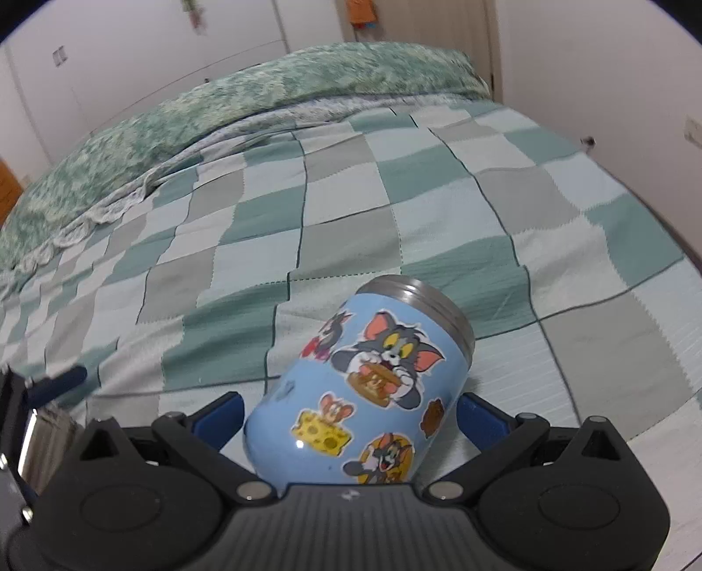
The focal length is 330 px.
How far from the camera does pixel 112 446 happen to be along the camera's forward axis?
2.49 inches

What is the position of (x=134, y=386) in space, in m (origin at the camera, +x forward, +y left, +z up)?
(0.239, 0.198, -0.063)

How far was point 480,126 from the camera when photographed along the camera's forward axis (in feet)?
1.387

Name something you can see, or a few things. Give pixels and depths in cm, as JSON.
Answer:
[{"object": "light blue cup", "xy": [373, 387], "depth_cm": 11.1}, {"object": "checked bedspread", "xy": [307, 220], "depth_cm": 34.8}]

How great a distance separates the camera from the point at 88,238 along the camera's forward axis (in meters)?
0.516

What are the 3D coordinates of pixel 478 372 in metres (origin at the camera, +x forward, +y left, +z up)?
(0.192, -0.076, -0.035)

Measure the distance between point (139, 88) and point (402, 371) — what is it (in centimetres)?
209.4

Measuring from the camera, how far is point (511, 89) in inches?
58.09

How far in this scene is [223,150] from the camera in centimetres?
53.2

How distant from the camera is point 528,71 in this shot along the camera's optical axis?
1.253 m

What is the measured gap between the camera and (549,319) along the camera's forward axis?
0.655 feet

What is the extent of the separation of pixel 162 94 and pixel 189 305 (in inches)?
71.74

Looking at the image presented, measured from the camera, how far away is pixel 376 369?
4.47 inches

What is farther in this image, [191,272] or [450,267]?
[191,272]

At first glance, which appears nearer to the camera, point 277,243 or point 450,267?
point 450,267

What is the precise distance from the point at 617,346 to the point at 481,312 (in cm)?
10.5

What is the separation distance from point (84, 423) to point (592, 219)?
0.526 meters

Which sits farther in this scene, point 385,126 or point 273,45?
point 273,45
